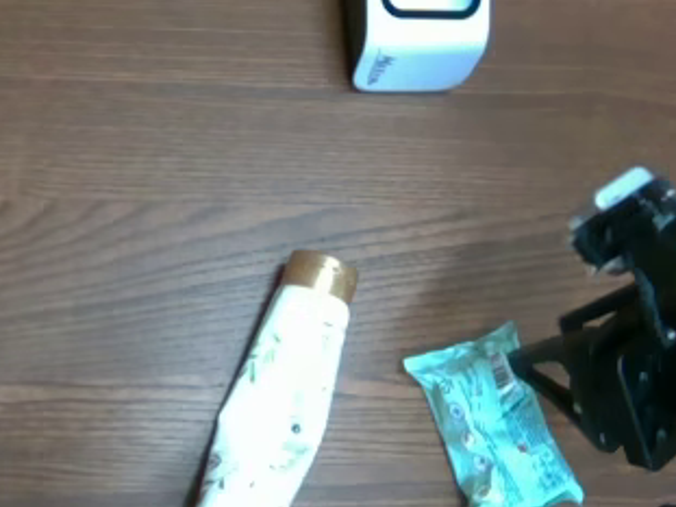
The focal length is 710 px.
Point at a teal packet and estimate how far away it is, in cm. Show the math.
Position in the image: (516, 477)
Edge pixels: (446, 448), (542, 412)
Size in the image = sqrt((542 - 446)^2 + (448 - 412)^2) = 103 px
Physical size: about 7.1 cm
Distance from the camera = focal length * physical size / size in the image = 710 * 7.1 / 103 = 48.9 cm
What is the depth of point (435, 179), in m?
0.526
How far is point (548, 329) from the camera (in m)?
0.515
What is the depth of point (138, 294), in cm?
47.5
